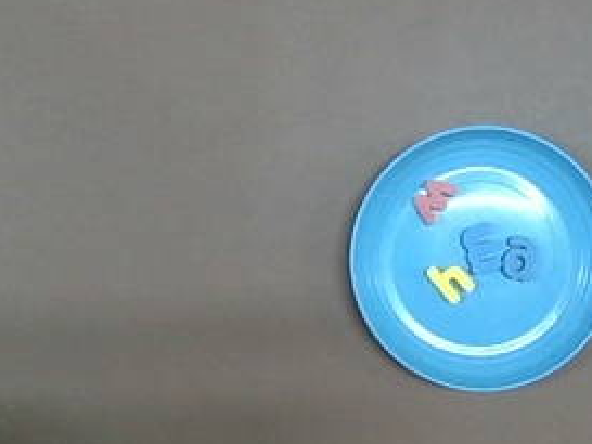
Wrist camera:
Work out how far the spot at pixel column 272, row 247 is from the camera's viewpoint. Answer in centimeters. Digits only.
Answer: 64.8
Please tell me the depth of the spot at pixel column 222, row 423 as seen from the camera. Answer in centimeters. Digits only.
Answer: 65.5
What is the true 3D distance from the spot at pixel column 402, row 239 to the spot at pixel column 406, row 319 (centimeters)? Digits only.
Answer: 6.1
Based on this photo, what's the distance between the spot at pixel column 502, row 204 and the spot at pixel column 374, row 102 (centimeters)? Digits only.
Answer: 12.4
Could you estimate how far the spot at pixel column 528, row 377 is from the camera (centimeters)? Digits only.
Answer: 60.8
